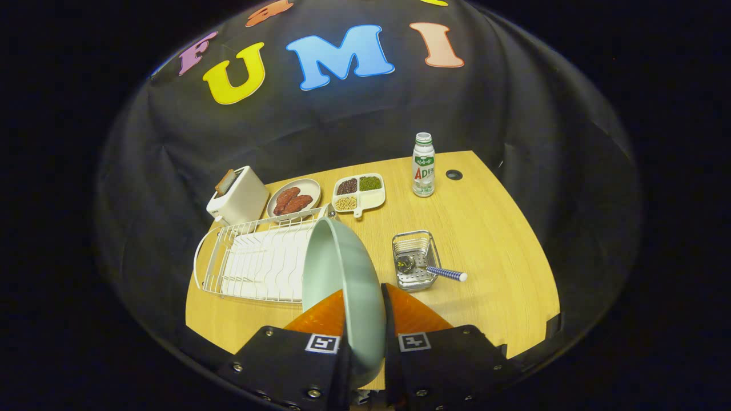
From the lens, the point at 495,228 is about 393 mm away.
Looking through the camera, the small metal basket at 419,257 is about 364 mm away.
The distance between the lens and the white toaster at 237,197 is 467 mm.
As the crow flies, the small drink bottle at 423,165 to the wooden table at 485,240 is 254 mm.
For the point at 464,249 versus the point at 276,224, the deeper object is the point at 276,224.
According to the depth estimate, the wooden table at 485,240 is 380 mm from the camera.
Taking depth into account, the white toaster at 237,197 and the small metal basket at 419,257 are 544 mm apart.
